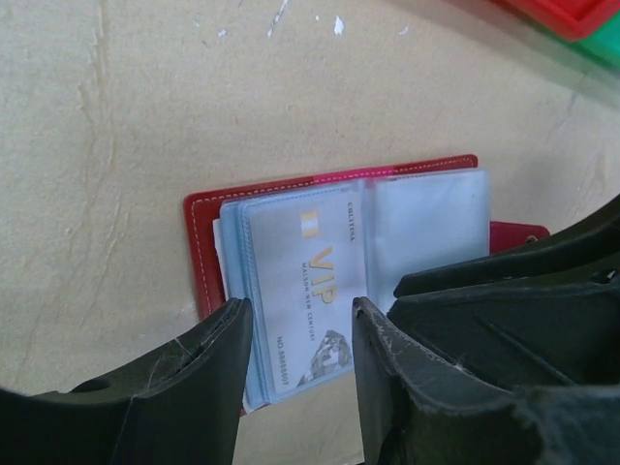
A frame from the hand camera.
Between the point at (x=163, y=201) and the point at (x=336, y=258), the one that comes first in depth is the point at (x=163, y=201).
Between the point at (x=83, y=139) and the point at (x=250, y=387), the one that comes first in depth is the point at (x=83, y=139).
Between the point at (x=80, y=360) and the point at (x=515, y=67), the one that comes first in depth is the point at (x=80, y=360).
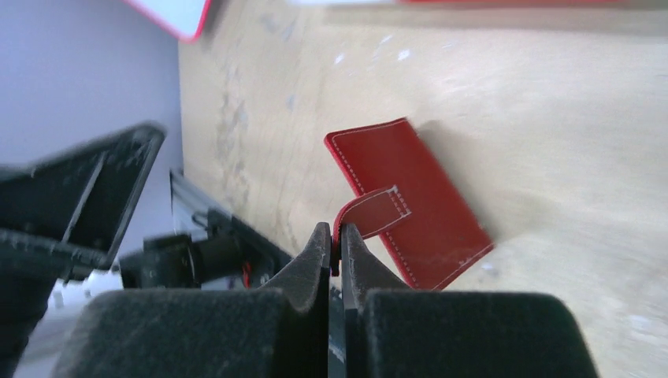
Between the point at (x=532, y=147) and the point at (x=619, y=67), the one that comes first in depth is the point at (x=619, y=67).
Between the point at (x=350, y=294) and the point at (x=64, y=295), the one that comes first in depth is the point at (x=350, y=294).
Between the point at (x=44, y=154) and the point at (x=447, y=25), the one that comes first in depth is the point at (x=447, y=25).
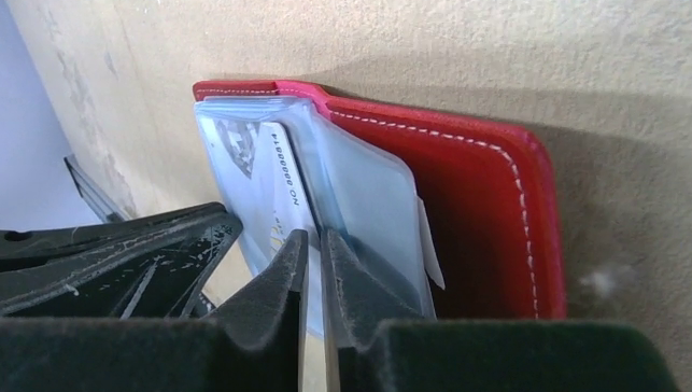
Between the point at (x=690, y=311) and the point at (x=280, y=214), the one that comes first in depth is the point at (x=690, y=311).
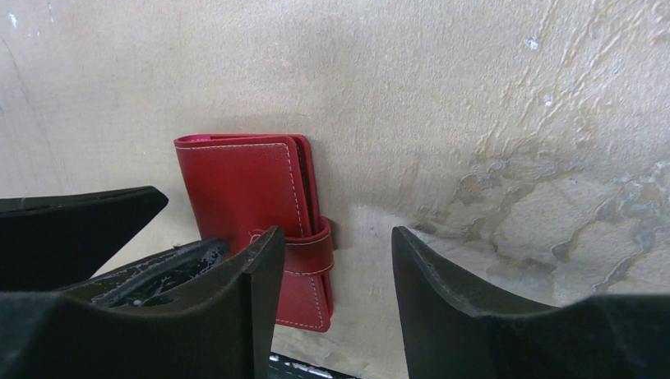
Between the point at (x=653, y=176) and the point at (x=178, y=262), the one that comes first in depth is the point at (x=653, y=176).
